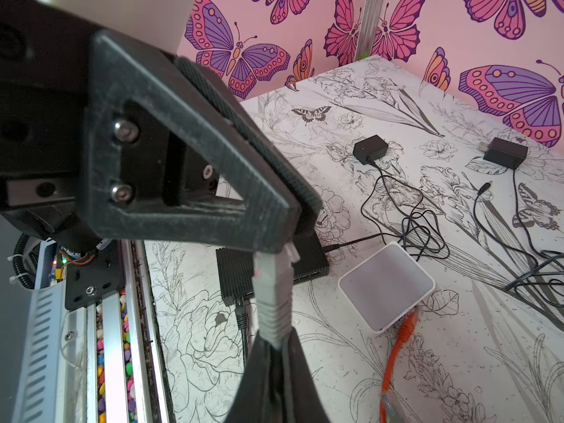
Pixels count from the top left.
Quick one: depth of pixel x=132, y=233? Estimated at 83 mm.
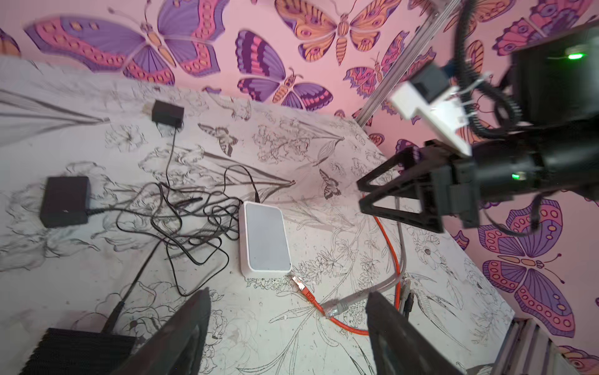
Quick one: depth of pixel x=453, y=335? Estimated at 387 mm.
